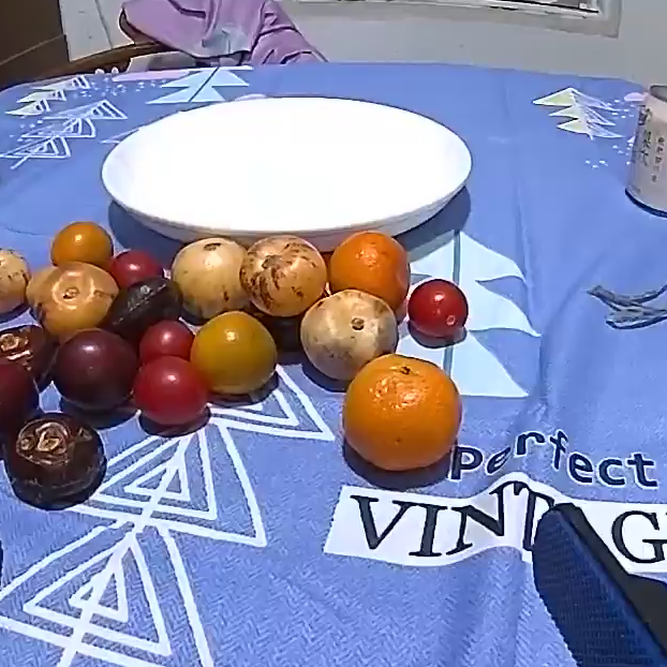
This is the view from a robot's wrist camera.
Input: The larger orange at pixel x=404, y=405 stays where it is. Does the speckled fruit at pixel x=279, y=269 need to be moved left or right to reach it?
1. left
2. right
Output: 2
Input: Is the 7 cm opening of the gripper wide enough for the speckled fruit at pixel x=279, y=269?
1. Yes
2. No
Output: 1
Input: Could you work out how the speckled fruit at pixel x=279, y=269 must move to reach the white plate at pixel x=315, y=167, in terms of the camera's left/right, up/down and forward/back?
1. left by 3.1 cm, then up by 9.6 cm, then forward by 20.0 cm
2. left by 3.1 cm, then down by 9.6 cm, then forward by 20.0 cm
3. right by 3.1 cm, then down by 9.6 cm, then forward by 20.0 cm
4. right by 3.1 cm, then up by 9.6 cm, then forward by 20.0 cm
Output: 4
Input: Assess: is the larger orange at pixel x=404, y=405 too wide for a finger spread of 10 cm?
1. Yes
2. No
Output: 2
